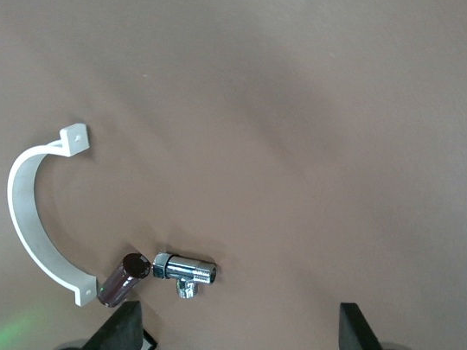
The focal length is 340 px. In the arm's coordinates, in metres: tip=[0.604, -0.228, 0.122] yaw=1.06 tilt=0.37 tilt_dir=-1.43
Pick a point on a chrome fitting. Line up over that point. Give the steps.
Chrome fitting: pixel (185, 270)
Spot straight below the gripper: (293, 223)
Gap right in the image ≈ -0.098 m
Gap up in the image ≈ -0.052 m
Image right, in the arm's axes = (cos(yaw), sin(yaw)) = (cos(1.06), sin(1.06)) = (0.489, 0.872)
Image up, in the arm's axes = (-sin(yaw), cos(yaw)) = (-0.872, 0.489)
Move = gap right × image right + gap up × image up = -0.098 × (0.489, 0.872) + (-0.052) × (-0.872, 0.489) = (-0.003, -0.111) m
Goal = tip + move = (0.604, -0.228) + (-0.003, -0.111) = (0.601, -0.339) m
Distance to move = √((-0.003)² + (-0.111)²) = 0.111 m
Lined up to begin with (within 0.02 m)? 0.111 ≥ 0.02, so no
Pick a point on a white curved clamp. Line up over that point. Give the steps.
White curved clamp: pixel (34, 226)
Spot straight below the gripper: (293, 223)
Gap right in the image ≈ -0.293 m
Gap up in the image ≈ -0.035 m
Image right, in the arm's axes = (cos(yaw), sin(yaw)) = (cos(1.06), sin(1.06)) = (0.489, 0.872)
Image up, in the arm's axes = (-sin(yaw), cos(yaw)) = (-0.872, 0.489)
Move = gap right × image right + gap up × image up = -0.293 × (0.489, 0.872) + (-0.035) × (-0.872, 0.489) = (-0.113, -0.273) m
Goal = tip + move = (0.604, -0.228) + (-0.113, -0.273) = (0.491, -0.501) m
Distance to move = √((-0.113)² + (-0.273)²) = 0.295 m
Lined up to begin with (within 0.02 m)? 0.295 ≥ 0.02, so no
